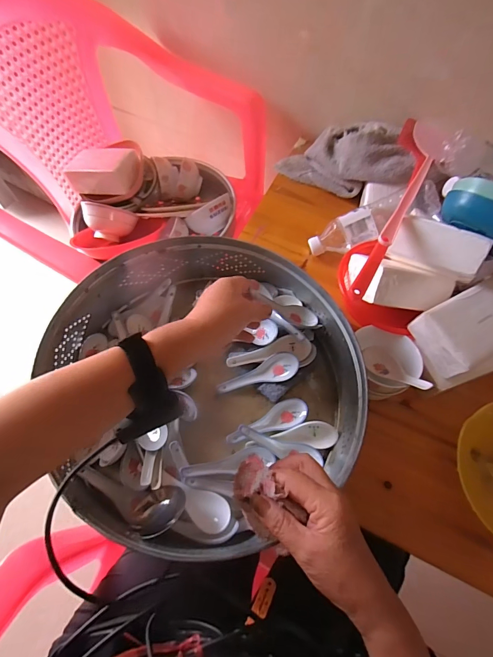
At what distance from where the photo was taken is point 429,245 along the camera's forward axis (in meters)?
0.495

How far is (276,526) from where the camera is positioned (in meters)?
0.312

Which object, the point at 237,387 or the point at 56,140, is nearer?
the point at 237,387

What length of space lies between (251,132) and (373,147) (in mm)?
287

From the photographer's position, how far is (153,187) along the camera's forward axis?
823 millimetres

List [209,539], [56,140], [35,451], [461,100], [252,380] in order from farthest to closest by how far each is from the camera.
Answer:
[56,140] > [461,100] > [252,380] > [209,539] > [35,451]

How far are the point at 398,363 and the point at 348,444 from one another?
14.6 centimetres

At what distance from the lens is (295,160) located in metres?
0.726

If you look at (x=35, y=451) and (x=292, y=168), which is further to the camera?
(x=292, y=168)

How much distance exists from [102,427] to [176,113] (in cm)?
96.1

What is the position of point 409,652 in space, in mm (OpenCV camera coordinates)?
(125, 249, 274)

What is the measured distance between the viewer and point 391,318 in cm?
52.3

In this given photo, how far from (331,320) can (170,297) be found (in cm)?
25.1

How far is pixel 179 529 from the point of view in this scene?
416mm

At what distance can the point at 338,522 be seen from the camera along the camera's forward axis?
0.295m

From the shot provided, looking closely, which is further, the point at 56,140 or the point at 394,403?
the point at 56,140

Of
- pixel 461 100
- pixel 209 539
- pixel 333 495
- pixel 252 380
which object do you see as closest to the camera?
pixel 333 495

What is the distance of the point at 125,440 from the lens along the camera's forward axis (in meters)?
0.352

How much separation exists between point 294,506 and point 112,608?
22.7 centimetres

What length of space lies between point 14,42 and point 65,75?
0.311ft

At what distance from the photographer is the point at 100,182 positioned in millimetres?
741

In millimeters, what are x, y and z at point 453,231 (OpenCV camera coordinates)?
(277, -130, 477)

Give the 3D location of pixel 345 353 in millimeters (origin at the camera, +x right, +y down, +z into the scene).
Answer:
(134, 34, 482)
